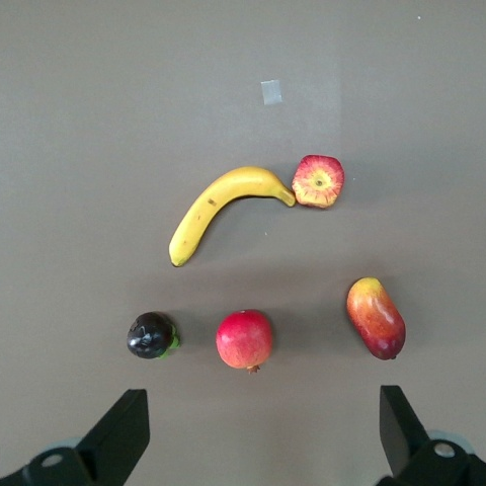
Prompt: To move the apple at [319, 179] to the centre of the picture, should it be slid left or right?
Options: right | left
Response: left

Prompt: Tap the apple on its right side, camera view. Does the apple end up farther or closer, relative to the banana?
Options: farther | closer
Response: closer

